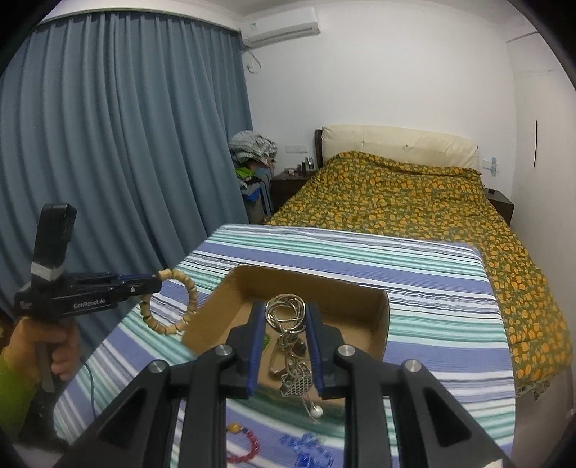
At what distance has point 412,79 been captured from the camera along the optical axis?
138.0 cm

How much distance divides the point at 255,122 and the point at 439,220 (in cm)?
220.8

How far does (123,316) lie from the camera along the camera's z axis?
3.838 feet

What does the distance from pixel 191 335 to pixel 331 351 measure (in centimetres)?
32.7

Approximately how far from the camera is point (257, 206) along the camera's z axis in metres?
2.294

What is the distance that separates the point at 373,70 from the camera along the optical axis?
4.910ft

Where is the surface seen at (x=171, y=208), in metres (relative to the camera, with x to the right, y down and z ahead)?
(-0.849, -0.306, 1.515)

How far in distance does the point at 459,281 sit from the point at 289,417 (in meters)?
0.464

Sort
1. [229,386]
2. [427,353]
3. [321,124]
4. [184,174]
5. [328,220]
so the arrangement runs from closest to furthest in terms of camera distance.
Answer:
[229,386] < [427,353] < [328,220] < [184,174] < [321,124]

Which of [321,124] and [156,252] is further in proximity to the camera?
[321,124]

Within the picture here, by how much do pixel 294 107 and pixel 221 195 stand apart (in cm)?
126.5

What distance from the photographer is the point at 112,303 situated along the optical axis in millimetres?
150

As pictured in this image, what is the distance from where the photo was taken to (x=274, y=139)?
2372 millimetres

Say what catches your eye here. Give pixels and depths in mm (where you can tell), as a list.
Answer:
- silver chain necklace (288, 313)
- striped cloth (432, 287): 407 mm
- open cardboard box (382, 313): 311 mm
- red bead bracelet (248, 448)

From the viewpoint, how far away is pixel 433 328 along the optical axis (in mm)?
325

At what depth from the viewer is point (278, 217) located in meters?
1.442

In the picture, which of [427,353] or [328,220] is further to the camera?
[328,220]

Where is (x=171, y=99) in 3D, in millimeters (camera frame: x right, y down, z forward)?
(-867, -1155, 1262)
